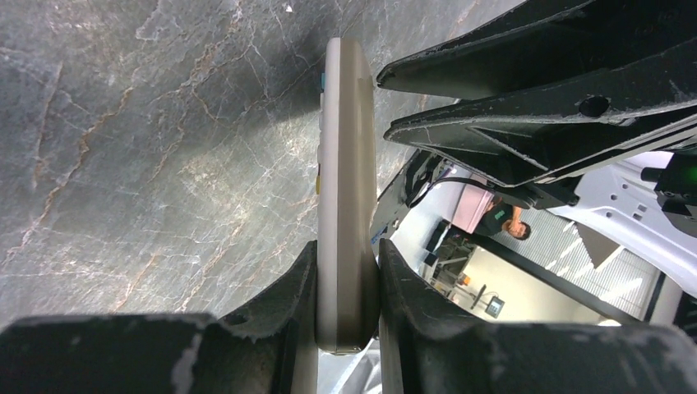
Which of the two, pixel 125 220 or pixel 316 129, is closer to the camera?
pixel 125 220

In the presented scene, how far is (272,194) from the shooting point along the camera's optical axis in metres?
0.196

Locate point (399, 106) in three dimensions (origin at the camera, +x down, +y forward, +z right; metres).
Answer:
(-0.073, 0.282, 0.036)

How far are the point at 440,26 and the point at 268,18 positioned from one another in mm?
179

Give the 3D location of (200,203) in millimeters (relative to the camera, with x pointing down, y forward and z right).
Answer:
(2, 153, -67)

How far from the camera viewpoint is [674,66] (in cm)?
11.7

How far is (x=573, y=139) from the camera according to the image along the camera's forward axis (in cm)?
16.0

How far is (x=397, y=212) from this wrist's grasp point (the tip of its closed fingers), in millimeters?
275

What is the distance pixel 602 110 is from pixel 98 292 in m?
0.200

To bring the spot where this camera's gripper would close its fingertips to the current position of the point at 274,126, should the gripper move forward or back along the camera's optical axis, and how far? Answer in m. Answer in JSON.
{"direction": "forward", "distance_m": 0.020}

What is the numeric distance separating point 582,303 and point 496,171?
16.742 feet

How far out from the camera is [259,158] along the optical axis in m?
0.171

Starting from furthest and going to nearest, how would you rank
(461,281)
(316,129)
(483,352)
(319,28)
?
(461,281) > (316,129) > (319,28) > (483,352)

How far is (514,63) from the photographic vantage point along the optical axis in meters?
0.163

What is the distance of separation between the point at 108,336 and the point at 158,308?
15.3 cm

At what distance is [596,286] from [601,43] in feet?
16.702

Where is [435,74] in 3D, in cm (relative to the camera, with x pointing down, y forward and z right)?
(-5.8, 16.5, 3.8)

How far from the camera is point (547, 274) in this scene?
442.8 cm

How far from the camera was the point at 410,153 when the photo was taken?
0.368 metres

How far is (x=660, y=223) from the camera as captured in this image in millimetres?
353

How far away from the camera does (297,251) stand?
0.259m

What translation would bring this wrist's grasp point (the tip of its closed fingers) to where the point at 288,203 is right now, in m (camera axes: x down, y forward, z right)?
(-0.015, 0.066, -0.038)

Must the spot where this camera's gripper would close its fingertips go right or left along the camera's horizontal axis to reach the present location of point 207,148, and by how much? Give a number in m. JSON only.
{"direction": "left", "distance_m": 0.057}

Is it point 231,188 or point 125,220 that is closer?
point 125,220

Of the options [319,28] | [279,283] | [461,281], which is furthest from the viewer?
[461,281]

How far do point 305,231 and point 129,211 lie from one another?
13.7 cm

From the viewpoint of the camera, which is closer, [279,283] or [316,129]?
[279,283]
